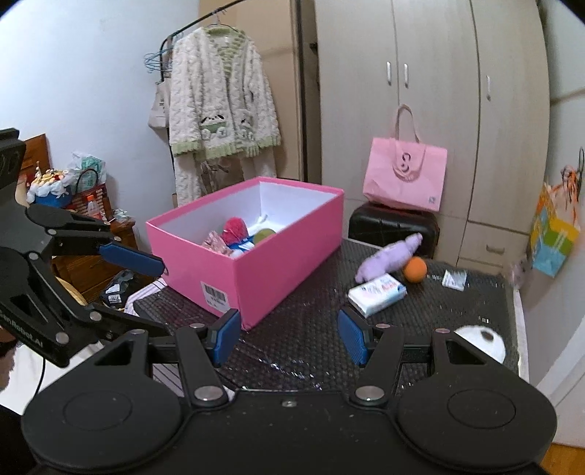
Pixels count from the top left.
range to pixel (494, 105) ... 73cm
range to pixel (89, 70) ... 91cm
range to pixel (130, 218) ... 116cm
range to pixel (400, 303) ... 37cm
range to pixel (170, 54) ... 116cm
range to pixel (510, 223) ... 90cm
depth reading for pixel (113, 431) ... 4cm
